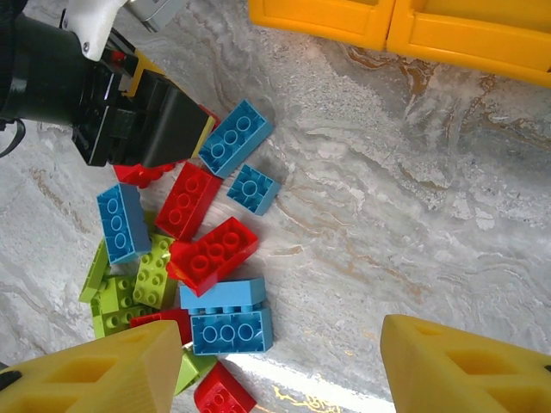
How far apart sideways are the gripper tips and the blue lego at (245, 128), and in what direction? Left 2.7cm
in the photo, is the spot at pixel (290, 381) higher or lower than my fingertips Lower
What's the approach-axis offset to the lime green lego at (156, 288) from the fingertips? About 17.0cm
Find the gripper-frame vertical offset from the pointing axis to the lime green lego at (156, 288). Down 12.2cm
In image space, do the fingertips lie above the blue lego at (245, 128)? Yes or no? No
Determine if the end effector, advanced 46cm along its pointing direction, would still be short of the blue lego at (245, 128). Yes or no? No
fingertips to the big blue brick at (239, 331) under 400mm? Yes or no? Yes
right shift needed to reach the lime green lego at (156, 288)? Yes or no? No
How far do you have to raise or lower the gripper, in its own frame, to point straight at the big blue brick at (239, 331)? Down 13.0cm
